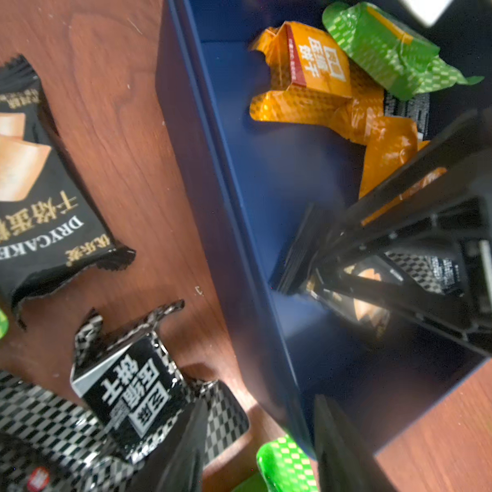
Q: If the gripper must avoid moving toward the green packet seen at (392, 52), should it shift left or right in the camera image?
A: left
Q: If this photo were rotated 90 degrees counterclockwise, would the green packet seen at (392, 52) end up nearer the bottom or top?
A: top
